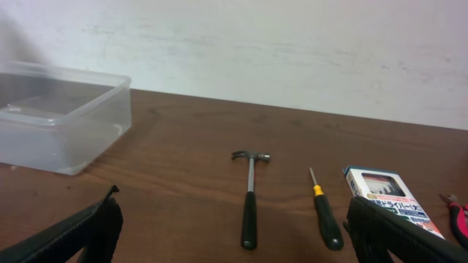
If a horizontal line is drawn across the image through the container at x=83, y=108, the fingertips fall below it.
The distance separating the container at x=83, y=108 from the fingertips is 12.1 inches.
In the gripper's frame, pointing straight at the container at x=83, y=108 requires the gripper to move down.
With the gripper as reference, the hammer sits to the right.
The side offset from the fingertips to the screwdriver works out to 4.6 inches right.
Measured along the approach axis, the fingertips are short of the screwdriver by 5.2 inches.
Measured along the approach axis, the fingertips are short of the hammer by 11.1 inches.
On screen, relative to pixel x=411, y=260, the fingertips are higher.
